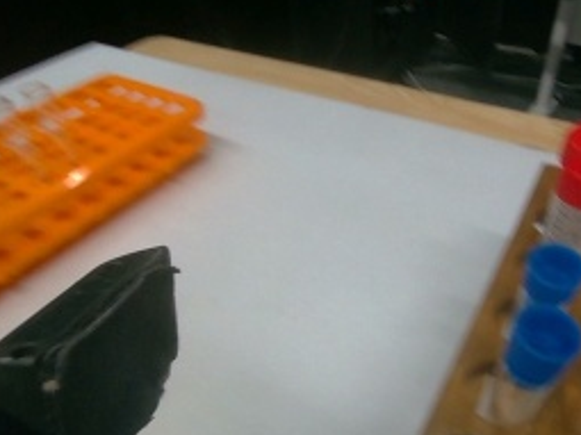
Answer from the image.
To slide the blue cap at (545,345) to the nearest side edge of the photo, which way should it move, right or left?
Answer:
Right.
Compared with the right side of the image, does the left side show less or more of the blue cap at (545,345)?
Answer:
Less.
